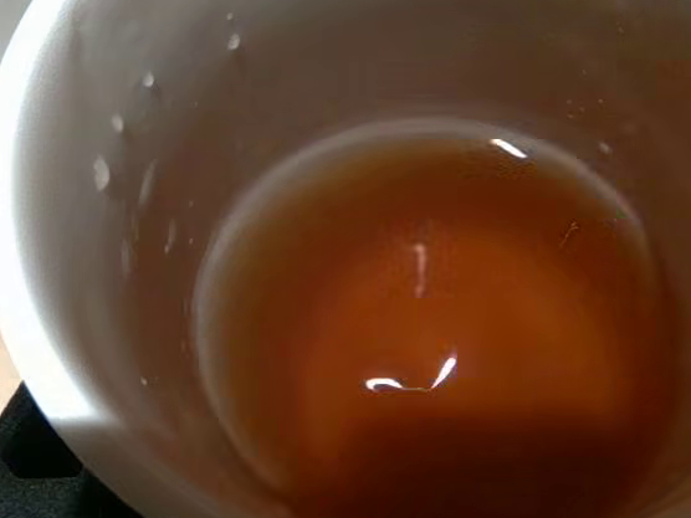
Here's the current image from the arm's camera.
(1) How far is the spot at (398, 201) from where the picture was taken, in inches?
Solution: 4.7
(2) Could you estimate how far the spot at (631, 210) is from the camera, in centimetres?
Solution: 10.6
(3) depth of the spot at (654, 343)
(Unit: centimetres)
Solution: 10.5
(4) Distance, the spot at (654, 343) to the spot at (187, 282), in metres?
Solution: 0.062
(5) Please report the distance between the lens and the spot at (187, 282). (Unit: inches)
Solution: 4.0
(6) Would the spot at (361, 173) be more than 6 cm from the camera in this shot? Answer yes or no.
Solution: Yes
